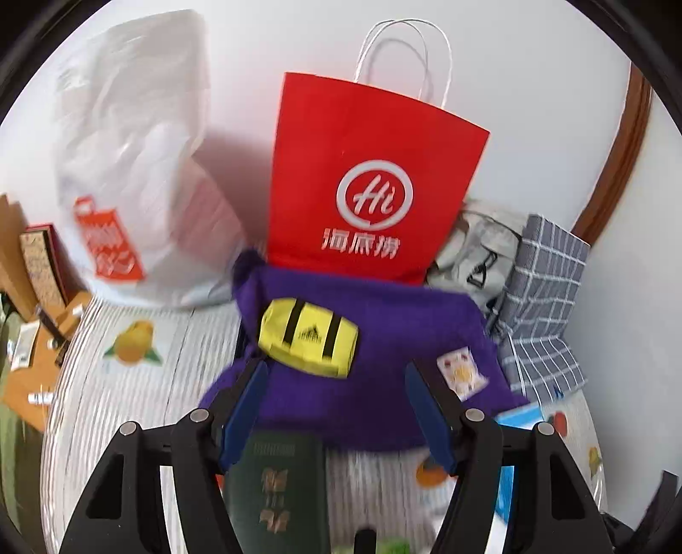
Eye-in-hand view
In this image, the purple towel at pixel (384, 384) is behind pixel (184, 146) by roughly 137mm.
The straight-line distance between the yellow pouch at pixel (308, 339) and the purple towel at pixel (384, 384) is 103mm.
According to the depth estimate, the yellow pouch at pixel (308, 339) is 291mm from the camera.
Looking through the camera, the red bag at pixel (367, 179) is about 255mm away.
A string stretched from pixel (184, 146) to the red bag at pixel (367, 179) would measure 181mm.
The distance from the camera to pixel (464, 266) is 376mm.
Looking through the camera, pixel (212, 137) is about 296mm away.
